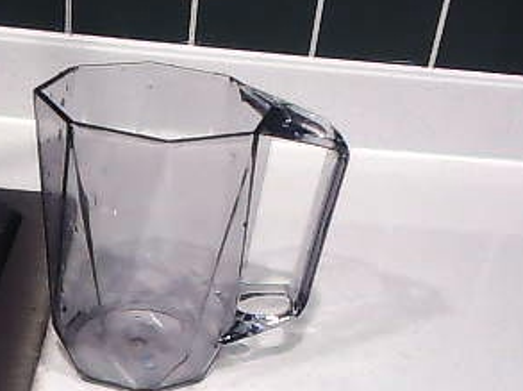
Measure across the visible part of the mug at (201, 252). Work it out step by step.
True size ≈ 11.4 cm
Endpoints: (187, 69), (210, 370)
Apparent size = √((210 − 187)² + (370 − 69)²) = 302 px
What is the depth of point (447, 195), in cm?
48.8
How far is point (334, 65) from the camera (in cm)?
51.3
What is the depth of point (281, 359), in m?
0.323
